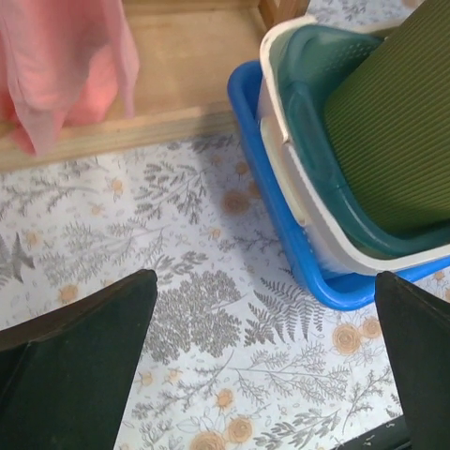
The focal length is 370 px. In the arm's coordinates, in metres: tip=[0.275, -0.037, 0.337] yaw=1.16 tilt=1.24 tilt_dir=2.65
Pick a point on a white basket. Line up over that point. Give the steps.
White basket: pixel (339, 257)
Where the gripper would land: (207, 334)
Gap right in the image ≈ 0.100 m
Gap up in the image ≈ 0.056 m
Image right, in the arm's axes = (cos(yaw), sin(yaw)) = (cos(1.16), sin(1.16)) = (0.399, 0.917)
Image up, in the arm's axes = (-sin(yaw), cos(yaw)) = (-0.917, 0.399)
Move = gap right * image right + gap up * image up = 0.100 * (0.399, 0.917) + 0.056 * (-0.917, 0.399) = (-0.011, 0.114) m
Target = tip + move = (0.275, -0.037) + (-0.011, 0.114) = (0.264, 0.077) m
Length of the move = sqrt((-0.011)^2 + 0.114^2) = 0.115 m
Lined up already (within 0.02 m)? 0.115 >= 0.02, so no
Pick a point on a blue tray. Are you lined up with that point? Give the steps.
Blue tray: pixel (343, 292)
Where the gripper would land: (207, 334)
Gap right in the image ≈ 0.128 m
Gap up in the image ≈ 0.035 m
Image right, in the arm's axes = (cos(yaw), sin(yaw)) = (cos(1.16), sin(1.16)) = (0.399, 0.917)
Image up, in the arm's axes = (-sin(yaw), cos(yaw)) = (-0.917, 0.399)
Move = gap right * image right + gap up * image up = 0.128 * (0.399, 0.917) + 0.035 * (-0.917, 0.399) = (0.019, 0.131) m
Target = tip + move = (0.275, -0.037) + (0.019, 0.131) = (0.294, 0.094) m
Length of the move = sqrt(0.019^2 + 0.131^2) = 0.132 m
Lined up (within 0.02 m)? 0.132 >= 0.02, so no
